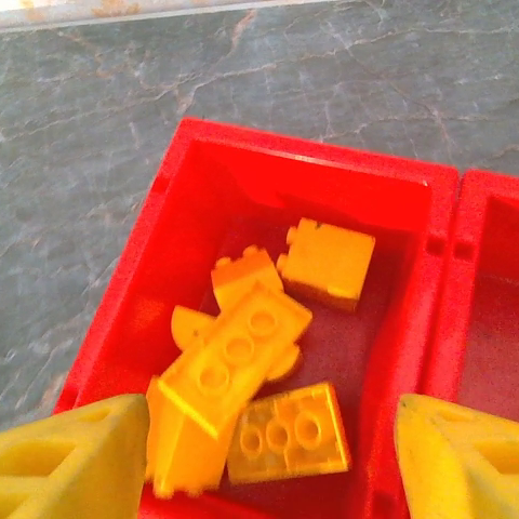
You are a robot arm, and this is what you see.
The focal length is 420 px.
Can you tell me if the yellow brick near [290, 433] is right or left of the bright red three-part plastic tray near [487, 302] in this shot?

left

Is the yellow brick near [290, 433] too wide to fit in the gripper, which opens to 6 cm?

no

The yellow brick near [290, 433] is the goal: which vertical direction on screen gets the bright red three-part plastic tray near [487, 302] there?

down

